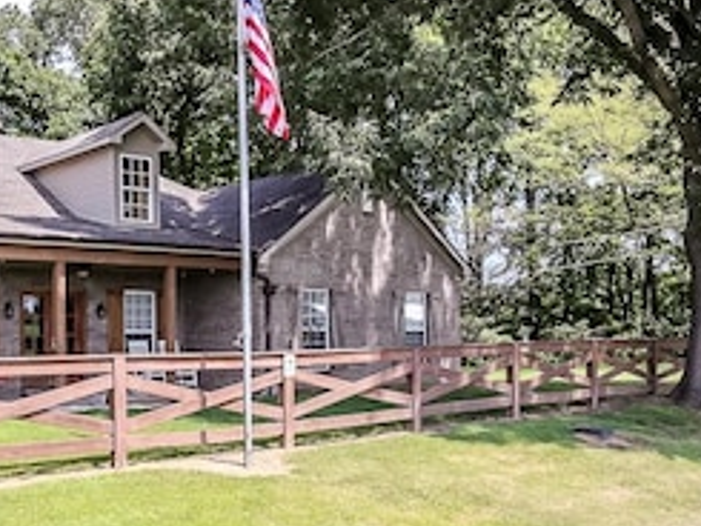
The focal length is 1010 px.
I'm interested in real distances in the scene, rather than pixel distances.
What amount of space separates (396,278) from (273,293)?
3.79 metres

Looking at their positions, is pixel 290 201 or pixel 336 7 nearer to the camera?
pixel 336 7

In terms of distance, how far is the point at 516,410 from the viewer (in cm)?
1601

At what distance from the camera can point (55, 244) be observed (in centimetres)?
1732

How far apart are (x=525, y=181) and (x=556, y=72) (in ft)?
11.2

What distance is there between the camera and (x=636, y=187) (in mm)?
32824

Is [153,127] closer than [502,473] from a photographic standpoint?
No

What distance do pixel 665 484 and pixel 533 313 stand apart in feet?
79.4

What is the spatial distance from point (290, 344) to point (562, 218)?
1508 centimetres

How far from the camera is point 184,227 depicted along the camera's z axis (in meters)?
22.2

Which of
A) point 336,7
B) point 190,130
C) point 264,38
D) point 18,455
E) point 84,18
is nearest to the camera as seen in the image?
point 18,455

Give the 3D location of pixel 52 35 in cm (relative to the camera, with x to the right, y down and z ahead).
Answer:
(-1225, -946, 4110)

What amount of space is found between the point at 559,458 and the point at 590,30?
8.58 meters

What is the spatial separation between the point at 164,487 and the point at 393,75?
9308 millimetres

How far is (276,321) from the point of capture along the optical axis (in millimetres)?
21508

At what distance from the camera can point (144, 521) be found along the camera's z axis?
25.4 feet

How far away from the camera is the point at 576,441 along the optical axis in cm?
1433

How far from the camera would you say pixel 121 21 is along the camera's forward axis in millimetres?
29260

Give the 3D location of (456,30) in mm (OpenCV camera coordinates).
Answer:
(1619, -3819, 17871)

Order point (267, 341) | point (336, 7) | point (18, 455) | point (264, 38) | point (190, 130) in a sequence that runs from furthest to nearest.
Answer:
1. point (190, 130)
2. point (267, 341)
3. point (336, 7)
4. point (264, 38)
5. point (18, 455)

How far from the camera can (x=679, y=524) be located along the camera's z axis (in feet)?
37.7

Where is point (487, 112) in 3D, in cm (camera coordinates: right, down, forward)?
(206, -236, 1727)

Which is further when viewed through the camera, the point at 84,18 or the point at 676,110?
the point at 84,18
